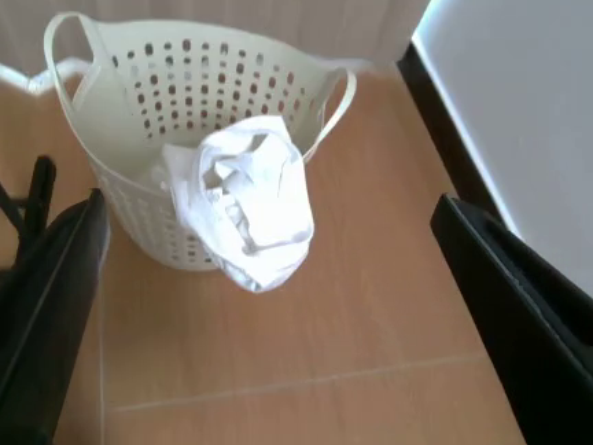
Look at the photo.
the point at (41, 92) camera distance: 109.1 centimetres
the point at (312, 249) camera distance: 96.3 centimetres
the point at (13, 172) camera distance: 94.4 centimetres
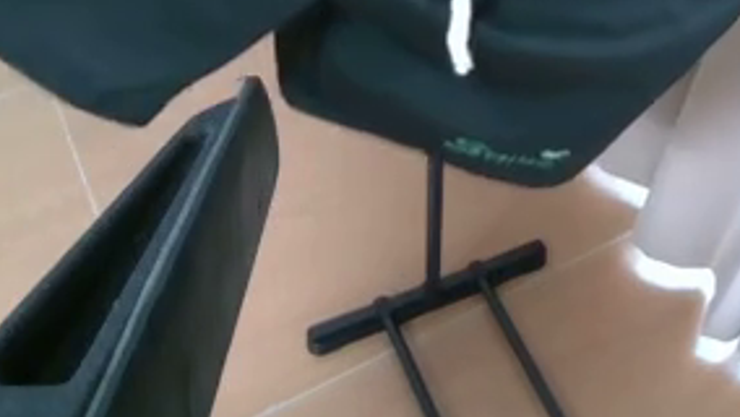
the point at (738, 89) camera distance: 116.3 centimetres
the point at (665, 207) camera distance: 141.6 centimetres
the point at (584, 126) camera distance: 61.4 centimetres
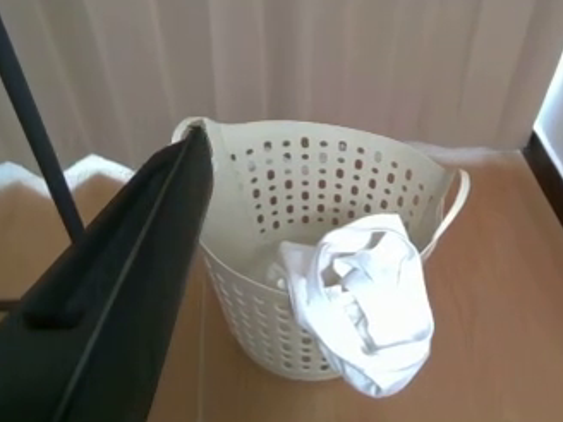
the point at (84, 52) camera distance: 121.3 centimetres
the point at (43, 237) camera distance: 133.0 centimetres
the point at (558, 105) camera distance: 129.9 centimetres
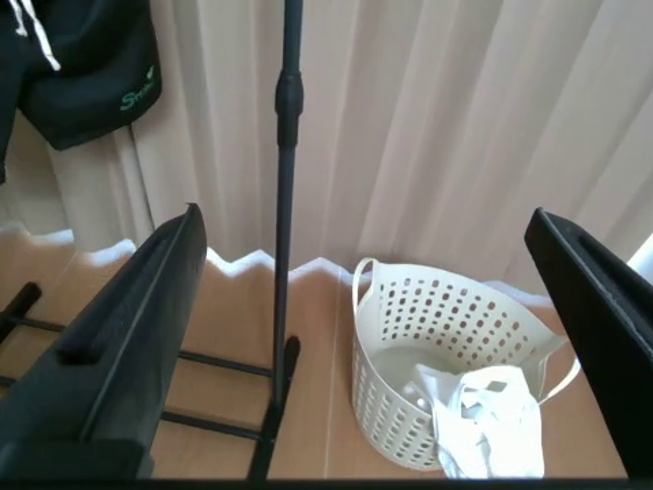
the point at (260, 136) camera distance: 118.6 centimetres
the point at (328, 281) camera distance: 149.5 centimetres
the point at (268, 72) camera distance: 105.2 centimetres
